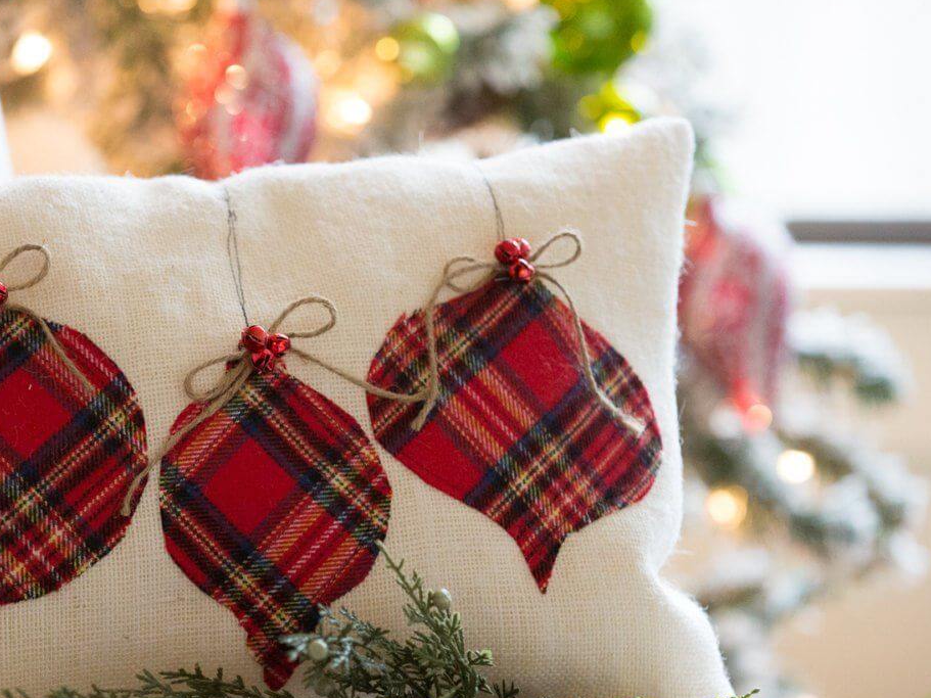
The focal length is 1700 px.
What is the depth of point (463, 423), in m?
0.788
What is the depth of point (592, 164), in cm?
83.1
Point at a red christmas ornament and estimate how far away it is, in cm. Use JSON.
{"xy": [274, 508], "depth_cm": 76.8}
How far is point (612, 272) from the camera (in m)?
0.823
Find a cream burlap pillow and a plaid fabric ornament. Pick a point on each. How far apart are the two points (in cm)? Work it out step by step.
Cream burlap pillow: at (157, 329), depth ~ 77.4 cm
Plaid fabric ornament: at (517, 409), depth ~ 79.4 cm
Difference across the image ~ 17.1 cm
Depth difference = 79.4 - 77.4 = 2.0 cm
Total distance = sqrt(difference across the image**2 + depth difference**2) = sqrt(17.1**2 + 2.0**2) = 17.2 cm
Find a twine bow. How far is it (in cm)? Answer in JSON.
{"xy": [246, 366], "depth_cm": 77.7}
